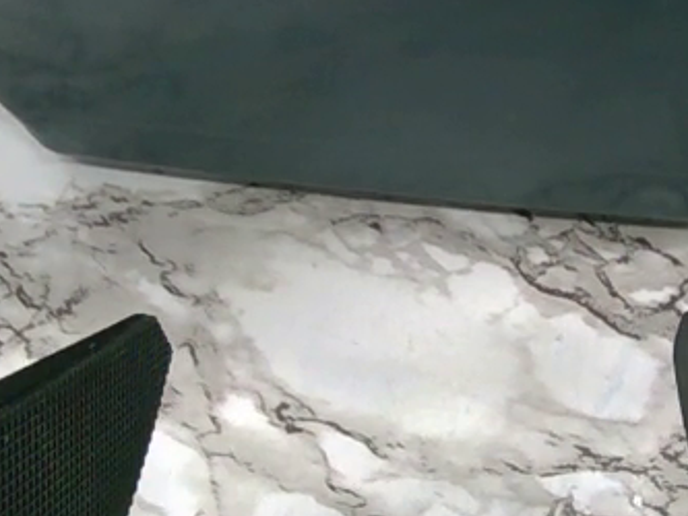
### Could you tell me how far apart the spot at pixel (319,114) and the spot at pixel (178,114) really are (millimeters)? Don't use digits.
Forty-one millimetres.

### distance camera the spot at pixel (410,488)
Report lengths in millimeters. Don't use digits.
Two hundred six millimetres.

### From where this photo was taken, how far away is the spot at pixel (75,331) (millimeters)? Don't use digits.
Two hundred fifty-one millimetres.

### which one closer to camera, the spot at pixel (149,155) or the spot at pixel (315,124)?
The spot at pixel (315,124).

### Find the distance between the spot at pixel (443,42) and the camera. Report lengths in millimeters. Don't use digits.
One hundred seventy-eight millimetres.

### how far away is the spot at pixel (319,114) from the camera in this shot
Report lengths in millimeters. Don't use digits.
Two hundred sixteen millimetres.

### how far away is the spot at pixel (178,114) from the camera in this shot
Report lengths in millimeters. Don't use digits.
Two hundred thirty-five millimetres.

